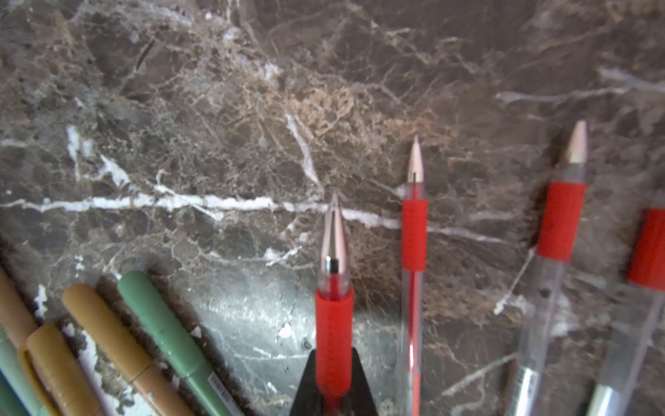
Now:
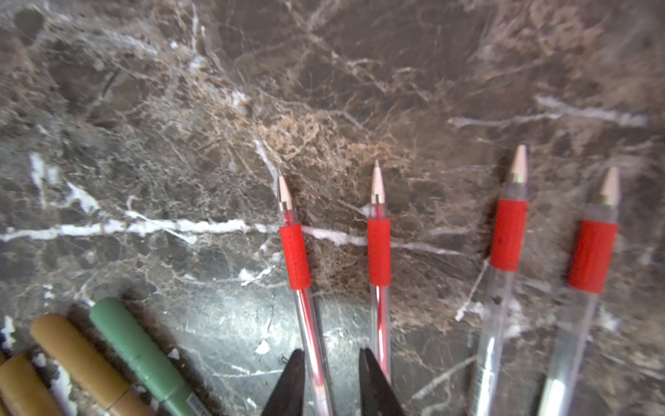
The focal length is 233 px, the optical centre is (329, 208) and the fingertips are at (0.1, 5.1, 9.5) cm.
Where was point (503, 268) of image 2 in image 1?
[554, 258]
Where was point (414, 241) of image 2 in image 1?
[451, 225]
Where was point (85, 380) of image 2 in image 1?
[111, 352]
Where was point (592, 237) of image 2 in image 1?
[660, 228]
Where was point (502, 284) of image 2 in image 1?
[550, 276]
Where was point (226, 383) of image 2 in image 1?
[247, 364]
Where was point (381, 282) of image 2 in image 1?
[415, 267]
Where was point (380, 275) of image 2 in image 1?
[415, 259]
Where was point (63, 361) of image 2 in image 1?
[90, 332]
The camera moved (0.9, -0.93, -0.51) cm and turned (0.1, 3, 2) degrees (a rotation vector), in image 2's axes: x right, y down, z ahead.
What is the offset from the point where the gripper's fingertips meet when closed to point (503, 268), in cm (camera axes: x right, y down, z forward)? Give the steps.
Same point in image 1: (554, 258)
Lens distortion: small
With the camera's turn undone = (554, 258) rotated by (-0.1, -3, -2) degrees = (533, 249)
Disparity in x = 533 - 503 = 30 px
Pixels from centre = 533 - 329 = 204 px
Depth = (focal length · move right - pixels from centre · move ahead) / disparity = (233 · 0.9 - 204 · (-0.51)) / 30 = (209.7 - (-104.04)) / 30 = 313.74 / 30 = 10.5 cm
Right of the camera ≈ 7.9 cm
Down from the camera ≈ 2.5 cm
From the fingertips = (right, down, depth) - fingertips = (7.9, 2.5, 10.5) - (0.1, 5.1, 9.5) = (7.8, -2.6, 1.0) cm
Between the fingers? no
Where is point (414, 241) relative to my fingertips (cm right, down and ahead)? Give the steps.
Same point in image 1: (451, 225)
Lens distortion: small
With the camera's turn undone = (451, 225) rotated by (-0.1, -3, -2) degrees = (436, 221)
Disparity in x = 436 - 414 = 22 px
Pixels from centre = 436 - 329 = 107 px
Depth = (focal length · move right - pixels from centre · move ahead) / disparity = (233 · 0.9 - 107 · (-0.51)) / 22 = (209.7 - (-54.57)) / 22 = 264.27 / 22 = 12.0 cm
Right of the camera = (x - centre x) · depth / focal length = (414 - 329) · 12.0 / 233 = 4.4 cm
Down from the camera = (y - centre y) · depth / focal length = (241 - 208) · 12.0 / 233 = 1.7 cm
From the fingertips = (right, down, depth) - fingertips = (4.4, 1.7, 12.0) - (0.1, 5.1, 9.5) = (4.3, -3.4, 2.5) cm
Between the fingers? no
